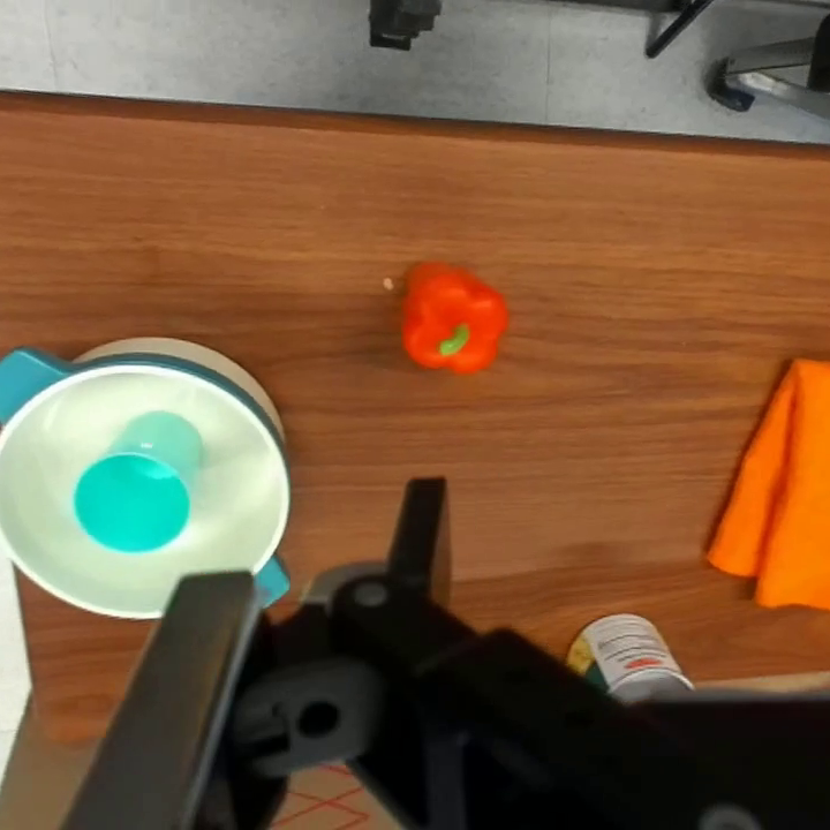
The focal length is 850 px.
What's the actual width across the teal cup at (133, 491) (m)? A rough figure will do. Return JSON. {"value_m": 0.04}
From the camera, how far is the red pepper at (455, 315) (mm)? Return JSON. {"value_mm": 376}
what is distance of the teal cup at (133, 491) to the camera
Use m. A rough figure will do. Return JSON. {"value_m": 0.36}
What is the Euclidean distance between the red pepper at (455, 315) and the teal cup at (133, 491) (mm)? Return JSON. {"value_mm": 158}
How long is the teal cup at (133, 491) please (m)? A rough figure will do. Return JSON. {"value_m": 0.06}
